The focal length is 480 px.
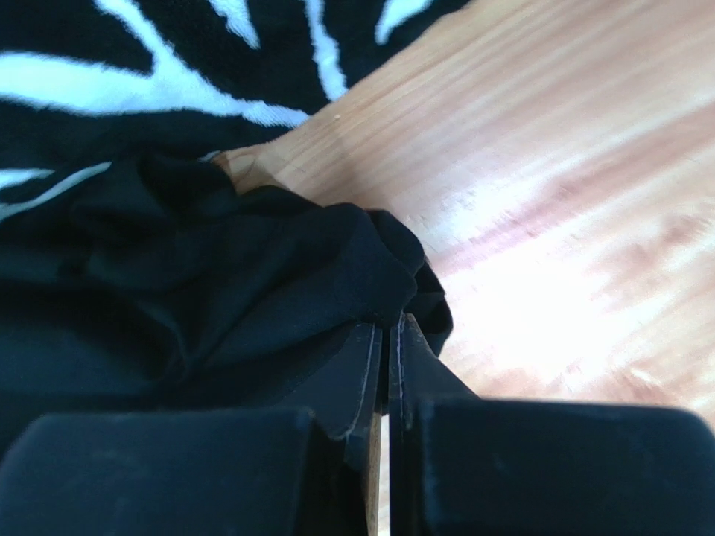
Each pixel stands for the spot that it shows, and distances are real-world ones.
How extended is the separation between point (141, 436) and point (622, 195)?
0.955 feet

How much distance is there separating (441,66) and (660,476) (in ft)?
0.85

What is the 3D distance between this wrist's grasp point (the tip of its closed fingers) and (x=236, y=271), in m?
0.12

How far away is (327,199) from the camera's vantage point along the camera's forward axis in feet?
0.92

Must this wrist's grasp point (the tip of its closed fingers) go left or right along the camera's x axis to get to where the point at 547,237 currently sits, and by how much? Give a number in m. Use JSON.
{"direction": "right", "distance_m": 0.104}

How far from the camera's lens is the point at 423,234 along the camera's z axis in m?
0.28

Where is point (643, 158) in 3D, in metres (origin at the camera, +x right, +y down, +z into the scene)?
(0.162, -0.062, 0.260)

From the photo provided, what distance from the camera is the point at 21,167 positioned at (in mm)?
198

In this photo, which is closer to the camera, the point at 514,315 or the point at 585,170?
the point at 585,170

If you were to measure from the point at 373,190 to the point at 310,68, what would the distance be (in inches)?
3.19

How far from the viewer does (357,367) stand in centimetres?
9.6

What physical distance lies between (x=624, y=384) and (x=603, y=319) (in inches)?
1.87

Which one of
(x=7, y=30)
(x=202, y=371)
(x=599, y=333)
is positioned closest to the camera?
(x=7, y=30)

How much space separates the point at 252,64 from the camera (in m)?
0.19

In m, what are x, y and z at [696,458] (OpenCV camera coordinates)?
(0.022, 0.013, 0.030)

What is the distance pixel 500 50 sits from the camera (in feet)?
0.83

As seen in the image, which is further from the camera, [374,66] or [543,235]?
[543,235]

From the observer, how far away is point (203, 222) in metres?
0.26

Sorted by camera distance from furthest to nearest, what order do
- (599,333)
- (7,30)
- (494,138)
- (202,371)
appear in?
1. (599,333)
2. (494,138)
3. (202,371)
4. (7,30)

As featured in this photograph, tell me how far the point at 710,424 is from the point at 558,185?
0.19 metres

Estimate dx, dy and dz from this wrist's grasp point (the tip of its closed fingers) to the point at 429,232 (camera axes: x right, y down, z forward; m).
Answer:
(0.035, -0.037, 0.130)

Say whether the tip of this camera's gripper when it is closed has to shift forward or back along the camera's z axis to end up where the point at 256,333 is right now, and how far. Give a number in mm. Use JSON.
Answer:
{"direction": "forward", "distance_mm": 84}

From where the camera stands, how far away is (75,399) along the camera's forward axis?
233 millimetres

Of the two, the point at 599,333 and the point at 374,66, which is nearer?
the point at 374,66

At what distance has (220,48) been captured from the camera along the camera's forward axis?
17.5 cm

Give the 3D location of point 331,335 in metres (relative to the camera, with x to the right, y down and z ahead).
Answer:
(-0.012, 0.032, 0.229)

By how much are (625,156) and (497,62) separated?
9.0 centimetres
